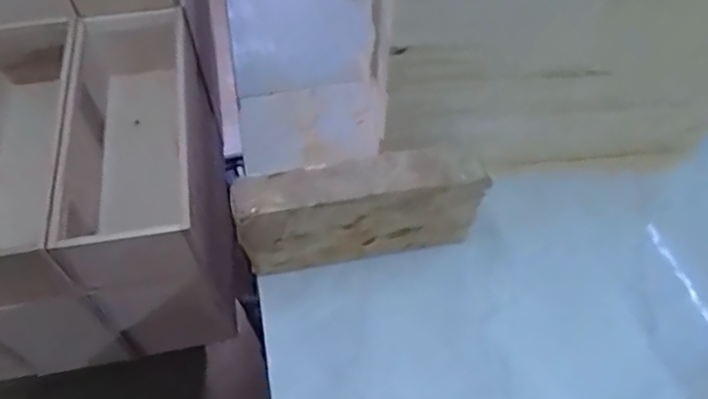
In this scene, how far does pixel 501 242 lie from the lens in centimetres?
52.5

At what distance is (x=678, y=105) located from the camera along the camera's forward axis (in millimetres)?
532

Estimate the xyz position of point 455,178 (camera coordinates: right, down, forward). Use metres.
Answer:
(0.083, -0.017, 0.455)

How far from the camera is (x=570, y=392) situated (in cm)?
45.0

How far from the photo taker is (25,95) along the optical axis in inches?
31.41

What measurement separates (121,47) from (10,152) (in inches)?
11.88

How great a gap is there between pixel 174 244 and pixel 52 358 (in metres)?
0.286

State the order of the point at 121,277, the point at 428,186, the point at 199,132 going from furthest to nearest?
the point at 199,132 → the point at 121,277 → the point at 428,186

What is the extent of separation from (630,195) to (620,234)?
0.131 feet

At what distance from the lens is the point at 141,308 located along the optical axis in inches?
24.32

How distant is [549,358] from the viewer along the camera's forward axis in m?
0.467

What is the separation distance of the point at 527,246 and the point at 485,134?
11.5 cm

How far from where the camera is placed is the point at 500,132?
1.798 feet

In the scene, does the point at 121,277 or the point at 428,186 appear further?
the point at 121,277

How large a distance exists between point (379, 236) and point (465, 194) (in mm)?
85

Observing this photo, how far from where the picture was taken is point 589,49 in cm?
48.5

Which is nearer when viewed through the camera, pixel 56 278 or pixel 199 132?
pixel 56 278

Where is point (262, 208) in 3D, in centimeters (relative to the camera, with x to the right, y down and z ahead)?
(-7.3, 0.7, 44.3)

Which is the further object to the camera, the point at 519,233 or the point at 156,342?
the point at 156,342

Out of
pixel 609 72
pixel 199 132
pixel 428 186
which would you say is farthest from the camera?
pixel 199 132

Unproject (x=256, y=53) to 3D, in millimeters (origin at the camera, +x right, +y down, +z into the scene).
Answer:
(-147, -219, 841)

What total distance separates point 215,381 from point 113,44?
0.671m

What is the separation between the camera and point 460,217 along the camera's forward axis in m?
0.498
